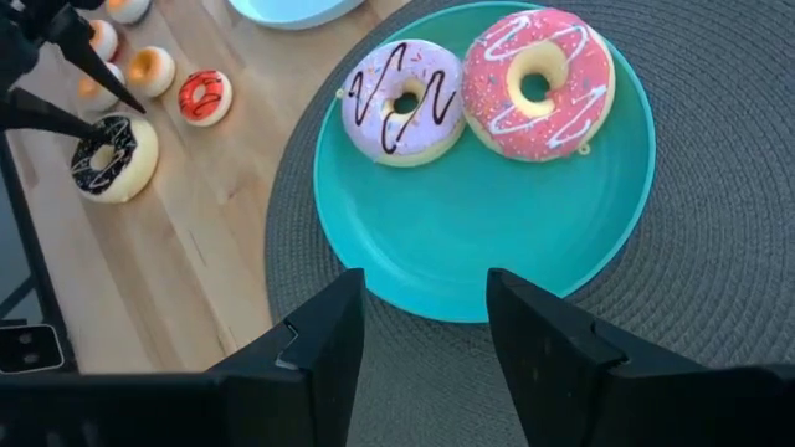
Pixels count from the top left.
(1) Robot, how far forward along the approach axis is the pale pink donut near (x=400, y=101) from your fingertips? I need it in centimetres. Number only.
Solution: 18.8
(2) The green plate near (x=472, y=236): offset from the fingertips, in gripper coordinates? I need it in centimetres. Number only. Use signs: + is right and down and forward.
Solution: (+3.5, +3.9, +13.4)
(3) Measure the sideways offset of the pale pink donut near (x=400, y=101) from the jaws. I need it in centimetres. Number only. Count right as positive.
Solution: -0.8
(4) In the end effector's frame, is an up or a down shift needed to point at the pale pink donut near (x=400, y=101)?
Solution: up
